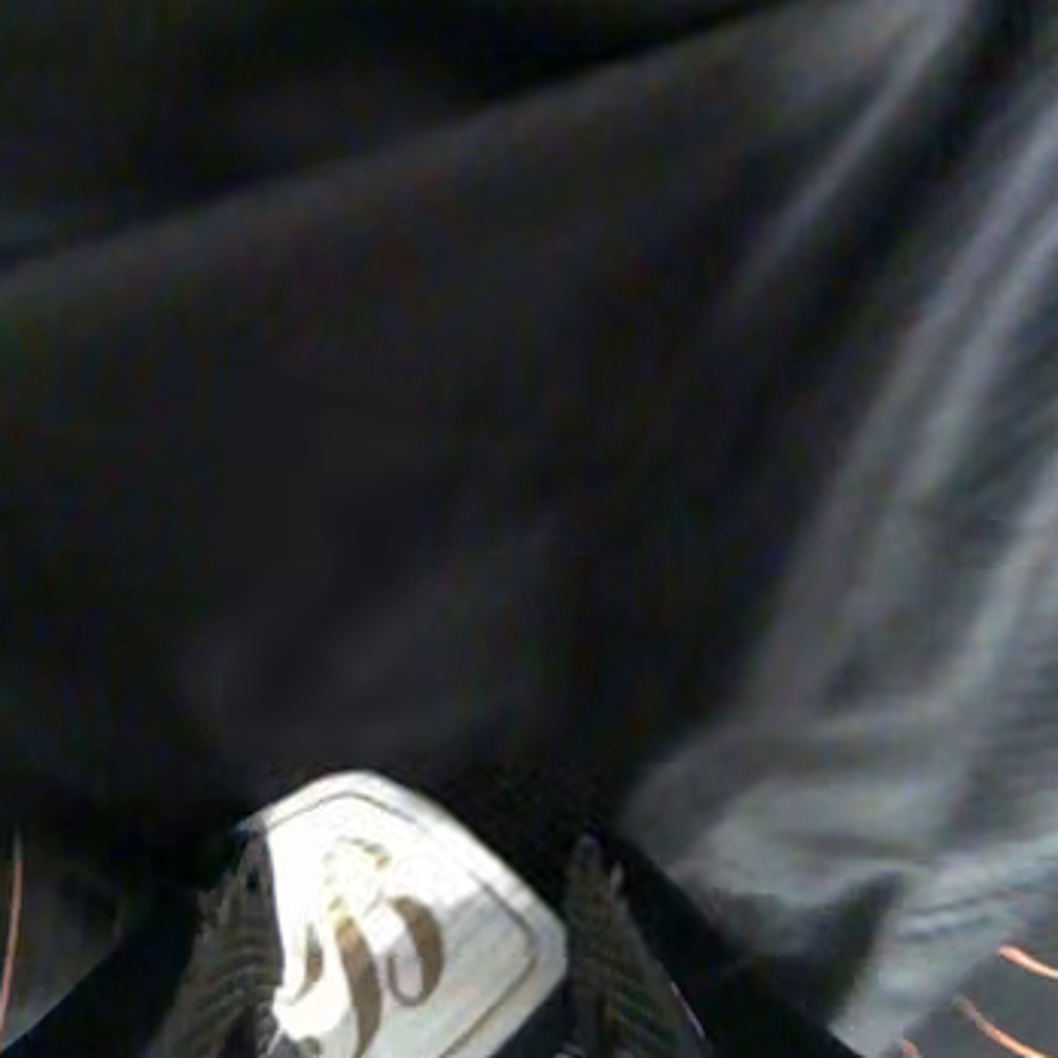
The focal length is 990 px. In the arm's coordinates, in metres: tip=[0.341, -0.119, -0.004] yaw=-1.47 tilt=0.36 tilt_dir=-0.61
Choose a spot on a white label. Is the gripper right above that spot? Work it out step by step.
White label: pixel (390, 943)
Going straight down, the gripper lands at: (412, 880)
Gap right in the image ≈ -0.002 m
Gap up in the image ≈ -0.007 m
Image right, in the arm's axes = (cos(yaw), sin(yaw)) = (cos(-1.47), sin(-1.47)) = (0.101, -0.995)
Image up, in the arm's axes = (-sin(yaw), cos(yaw)) = (0.995, 0.101)
Move = gap right * image right + gap up * image up = -0.002 * (0.101, -0.995) + (-0.007) * (0.995, 0.101) = (-0.007, 0.001) m
New position = tip + move = (0.341, -0.119) + (-0.007, 0.001) = (0.334, -0.118) m
Distance to move = sqrt((-0.007)^2 + 0.001^2) = 0.007 m
Lined up (within 0.02 m)? 0.007 < 0.02, so yes
